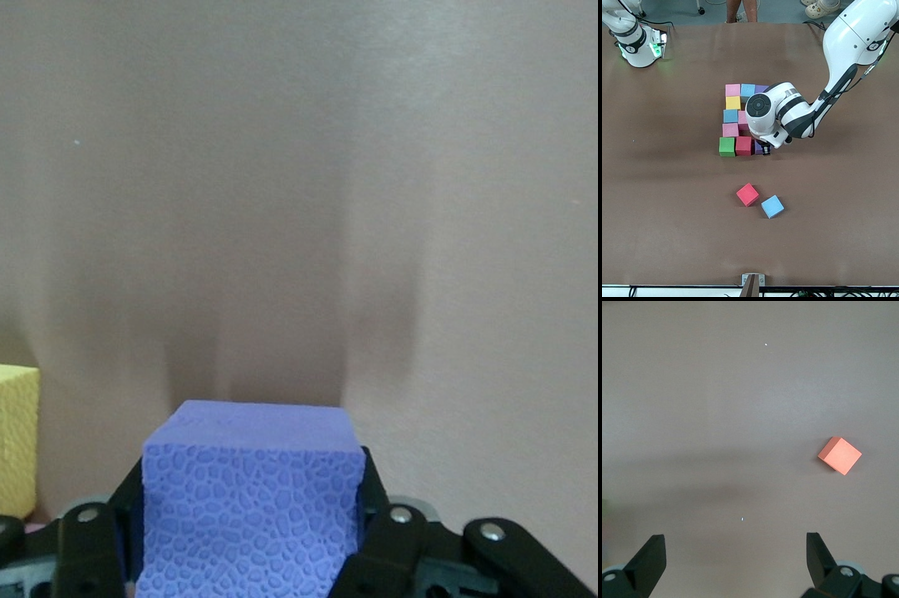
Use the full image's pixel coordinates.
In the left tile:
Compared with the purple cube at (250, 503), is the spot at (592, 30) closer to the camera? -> No.
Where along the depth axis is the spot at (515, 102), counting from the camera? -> 183 mm.
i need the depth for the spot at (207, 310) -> 191 mm.
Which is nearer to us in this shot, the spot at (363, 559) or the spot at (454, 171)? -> The spot at (363, 559).
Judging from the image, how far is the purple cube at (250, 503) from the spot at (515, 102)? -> 169 mm.
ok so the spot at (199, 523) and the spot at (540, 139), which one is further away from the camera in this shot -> The spot at (540, 139).
